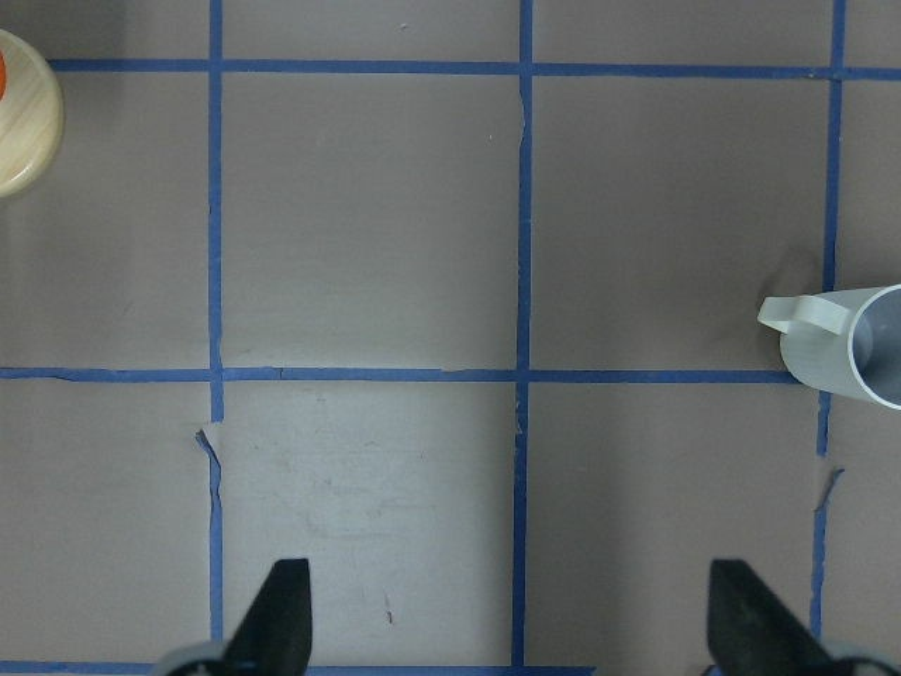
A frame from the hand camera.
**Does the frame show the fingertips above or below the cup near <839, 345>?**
The fingertips appear below the cup near <839, 345> in the frame.

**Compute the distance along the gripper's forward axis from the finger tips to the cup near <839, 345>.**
Approx. 27 centimeters.

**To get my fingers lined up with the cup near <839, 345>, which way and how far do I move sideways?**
24 centimeters to the right to line up with the cup near <839, 345>.

